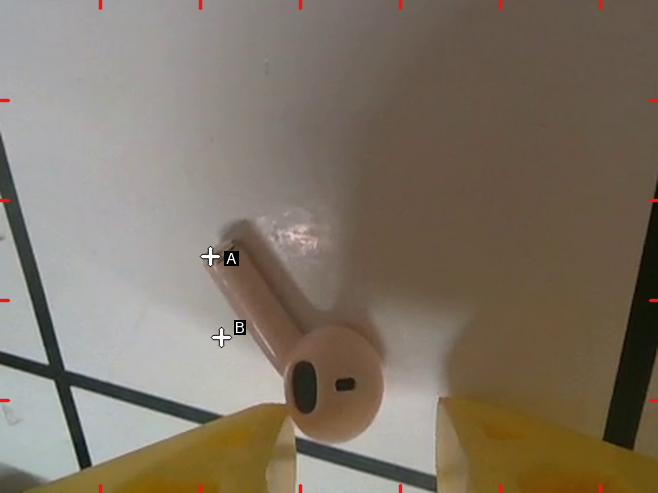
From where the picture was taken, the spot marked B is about 0.11 metres away.
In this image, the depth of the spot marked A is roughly 0.10 metres.
